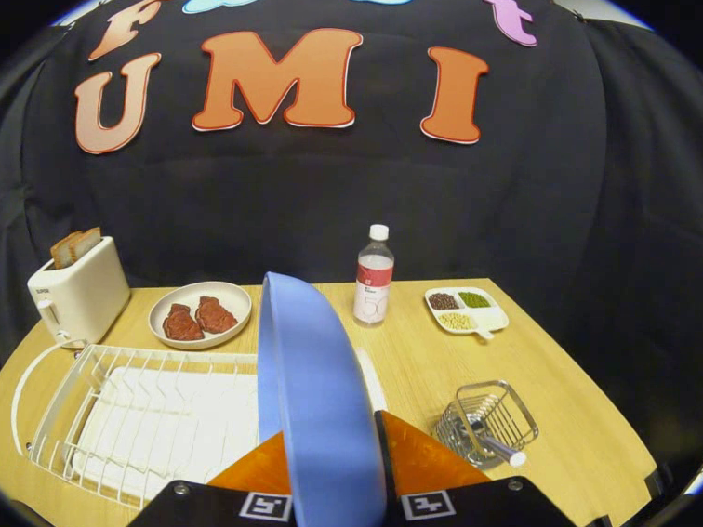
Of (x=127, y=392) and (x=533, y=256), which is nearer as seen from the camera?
(x=127, y=392)

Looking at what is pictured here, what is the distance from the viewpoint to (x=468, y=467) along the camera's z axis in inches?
2.89

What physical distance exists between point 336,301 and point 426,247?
28.8cm

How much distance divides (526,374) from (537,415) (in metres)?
0.099

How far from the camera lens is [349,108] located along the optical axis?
569mm

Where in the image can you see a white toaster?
(79, 296)

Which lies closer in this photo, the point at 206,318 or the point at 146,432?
the point at 146,432

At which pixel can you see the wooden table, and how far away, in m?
(580, 428), 0.285 m

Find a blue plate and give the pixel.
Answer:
[314, 410]

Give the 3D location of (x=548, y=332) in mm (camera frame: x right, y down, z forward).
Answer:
(697, 258, 887)

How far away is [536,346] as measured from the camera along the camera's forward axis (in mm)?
487

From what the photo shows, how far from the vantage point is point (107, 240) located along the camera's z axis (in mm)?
449

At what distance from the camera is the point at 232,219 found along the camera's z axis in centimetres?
64.3

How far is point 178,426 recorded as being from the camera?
274 millimetres

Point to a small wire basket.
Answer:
[486,420]

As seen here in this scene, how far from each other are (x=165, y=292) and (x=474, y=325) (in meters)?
0.645

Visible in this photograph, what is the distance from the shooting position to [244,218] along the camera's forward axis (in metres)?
0.647

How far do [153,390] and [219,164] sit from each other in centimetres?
51.7

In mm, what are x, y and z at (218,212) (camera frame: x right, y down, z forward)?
(-296, -137, 630)

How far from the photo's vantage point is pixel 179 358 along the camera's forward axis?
0.315 m

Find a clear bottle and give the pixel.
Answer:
(375, 278)

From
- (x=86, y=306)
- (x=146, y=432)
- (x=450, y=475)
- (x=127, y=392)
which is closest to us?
(x=450, y=475)

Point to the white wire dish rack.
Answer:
[133, 410]
